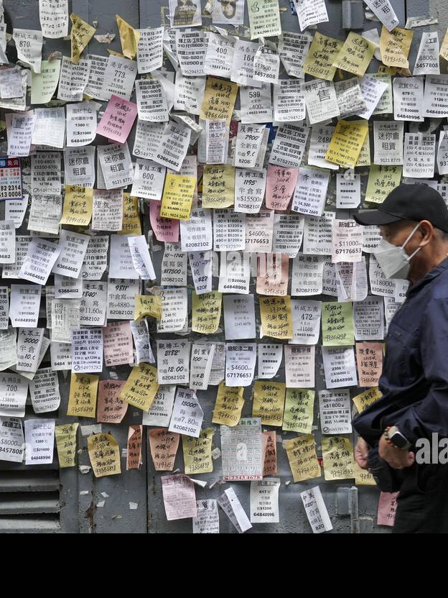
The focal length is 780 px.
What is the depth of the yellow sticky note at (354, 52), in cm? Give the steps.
Opposite edges: (361, 35), (344, 71)
Physical span ≈ 21.1 cm
Span in pixels = √((361 − 344)² + (71 − 35)²) = 40 px
Distance from the camera = focal length × physical span ÷ span in pixels = 780 × 21.1 ÷ 40 = 411.4 cm
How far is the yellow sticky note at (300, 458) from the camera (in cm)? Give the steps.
Opposite edges: (297, 436), (307, 480)
Physical span ≈ 24.6 cm
Span in pixels = √((307 − 297)² + (480 − 436)²) = 45 px
Distance from the camera = focal length × physical span ÷ span in pixels = 780 × 24.6 ÷ 45 = 426.4 cm
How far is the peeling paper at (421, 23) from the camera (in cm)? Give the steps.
Opposite edges: (405, 24), (438, 22)
Physical span ≈ 17.4 cm
Span in pixels = √((438 − 405)² + (24 − 22)²) = 33 px
Distance from the camera = focal length × physical span ÷ span in pixels = 780 × 17.4 ÷ 33 = 411.3 cm
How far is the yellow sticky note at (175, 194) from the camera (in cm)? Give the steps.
Opposite edges: (182, 174), (173, 219)
Physical span ≈ 24.4 cm
Span in pixels = √((182 − 173)² + (219 − 174)²) = 46 px
Distance from the camera = focal length × physical span ÷ span in pixels = 780 × 24.4 ÷ 46 = 413.7 cm
